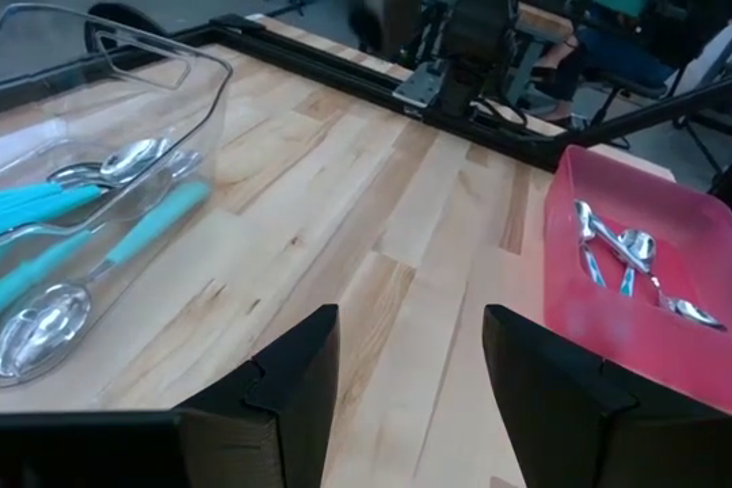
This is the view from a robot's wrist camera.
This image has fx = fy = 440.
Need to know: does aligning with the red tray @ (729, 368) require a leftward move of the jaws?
No
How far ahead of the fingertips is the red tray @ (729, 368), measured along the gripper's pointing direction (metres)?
About 0.169 m
